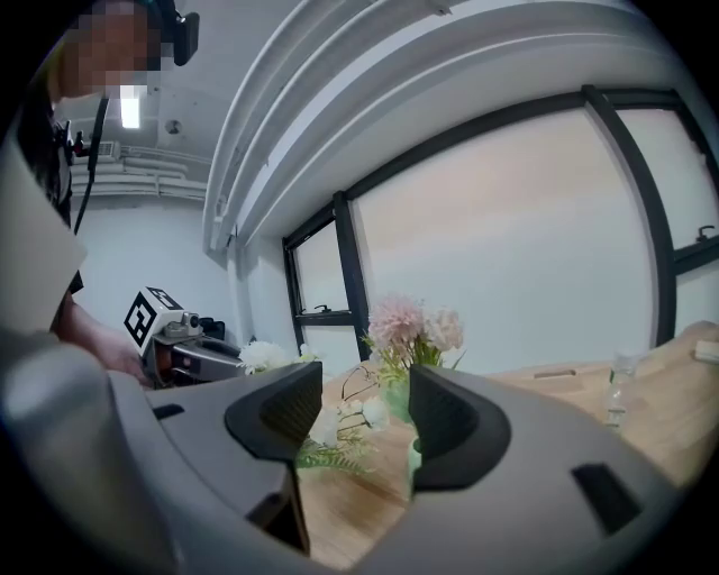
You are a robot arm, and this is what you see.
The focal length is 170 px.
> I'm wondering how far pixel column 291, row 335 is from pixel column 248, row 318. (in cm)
76.0 centimetres.
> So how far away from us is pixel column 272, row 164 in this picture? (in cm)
100.2 centimetres.
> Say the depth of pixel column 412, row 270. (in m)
0.931 metres.
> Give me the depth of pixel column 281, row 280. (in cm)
165.7 centimetres.
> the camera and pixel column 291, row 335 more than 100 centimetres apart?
Yes.
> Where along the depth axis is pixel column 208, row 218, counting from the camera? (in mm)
1236 millimetres.
